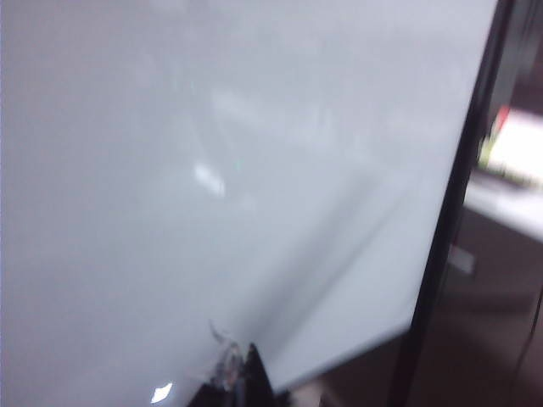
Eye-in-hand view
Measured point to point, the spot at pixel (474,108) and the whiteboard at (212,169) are 45.2 cm apart.
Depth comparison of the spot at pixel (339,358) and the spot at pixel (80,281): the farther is the spot at pixel (339,358).
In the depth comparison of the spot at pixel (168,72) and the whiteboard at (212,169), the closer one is the spot at pixel (168,72).
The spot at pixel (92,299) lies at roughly 39.7 cm from the camera.
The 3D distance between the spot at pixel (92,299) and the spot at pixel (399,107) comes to 44.7 cm.
